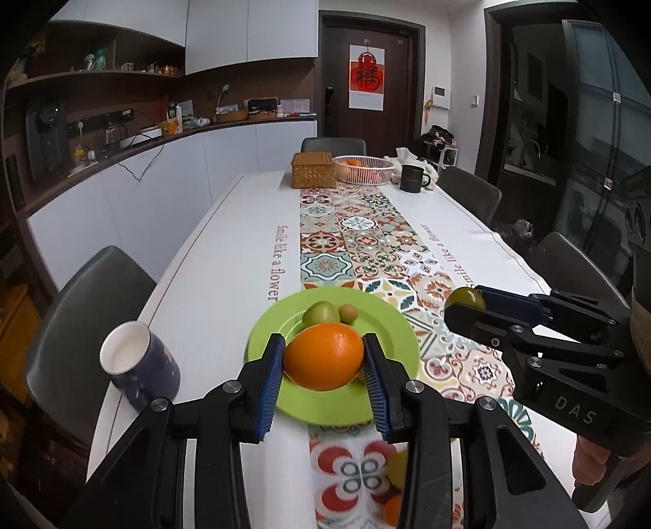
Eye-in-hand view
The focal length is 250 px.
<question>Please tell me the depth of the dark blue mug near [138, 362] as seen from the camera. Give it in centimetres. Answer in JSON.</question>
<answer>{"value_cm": 20}</answer>
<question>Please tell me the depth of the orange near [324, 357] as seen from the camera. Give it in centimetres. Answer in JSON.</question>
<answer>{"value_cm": 10}</answer>
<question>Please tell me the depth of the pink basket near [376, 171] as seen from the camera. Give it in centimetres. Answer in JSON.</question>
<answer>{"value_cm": 86}</answer>
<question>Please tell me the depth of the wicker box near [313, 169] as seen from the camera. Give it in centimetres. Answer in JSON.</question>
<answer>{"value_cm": 83}</answer>
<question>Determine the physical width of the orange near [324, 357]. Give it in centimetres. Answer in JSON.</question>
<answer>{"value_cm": 4}</answer>
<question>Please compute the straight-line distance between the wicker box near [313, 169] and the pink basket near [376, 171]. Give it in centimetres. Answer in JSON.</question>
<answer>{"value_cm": 24}</answer>
